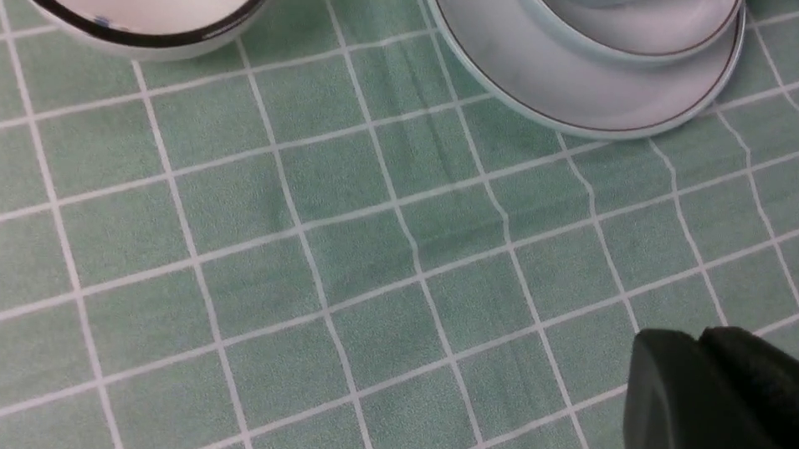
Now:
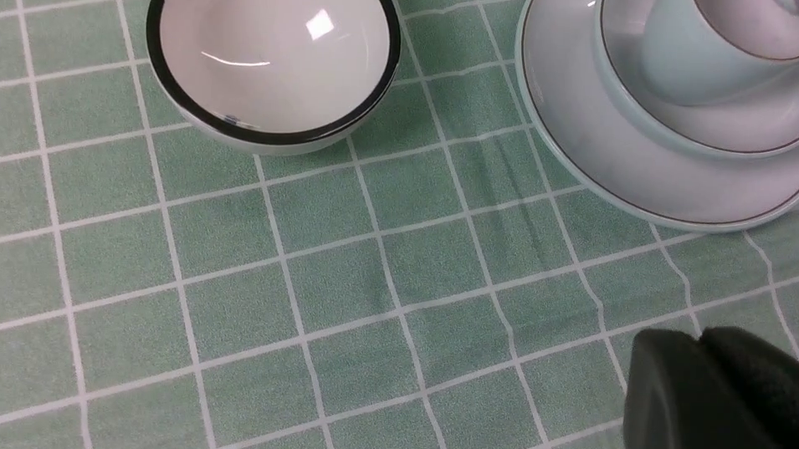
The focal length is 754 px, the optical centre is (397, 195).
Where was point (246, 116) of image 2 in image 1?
[119, 16]
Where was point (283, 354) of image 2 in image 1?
[173, 278]
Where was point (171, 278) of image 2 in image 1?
[45, 198]
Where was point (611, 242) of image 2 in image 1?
[518, 151]
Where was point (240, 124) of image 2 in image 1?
[113, 25]
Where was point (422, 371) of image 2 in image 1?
[324, 290]
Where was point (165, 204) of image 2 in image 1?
[33, 117]
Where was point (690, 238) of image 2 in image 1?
[596, 147]
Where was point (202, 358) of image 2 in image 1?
[83, 283]
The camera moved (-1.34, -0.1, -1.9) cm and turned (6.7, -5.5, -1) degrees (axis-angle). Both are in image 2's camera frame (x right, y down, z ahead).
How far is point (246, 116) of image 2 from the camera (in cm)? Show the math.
Same point in image 1: (119, 16)
Lens distortion: small
Corrected for the turn = (119, 16) rotated by (-6.7, 5.5, 1) degrees = (206, 107)
Disparity in x = 206 - 246 = -40 px
Pixels from centre = 206 - 397 = -191 px
Depth = (focal length * move right - pixels from centre * move ahead) / disparity = (754 * (-1.34) - (-191) * (-1.9)) / (-40) = (-1010.36 - 362.9) / (-40) = -1373.26 / (-40) = 34.3 cm
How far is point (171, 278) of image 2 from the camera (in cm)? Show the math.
Same point in image 1: (45, 198)
Lens distortion: small
Corrected for the turn = (45, 198) rotated by (-6.7, 5.5, 1) degrees = (127, 279)
Disparity in x = 127 - 171 = -44 px
Pixels from centre = 127 - 397 = -270 px
Depth = (focal length * move right - pixels from centre * move ahead) / disparity = (754 * (-1.34) - (-270) * (-1.9)) / (-44) = (-1010.36 - 513) / (-44) = -1523.36 / (-44) = 34.6 cm
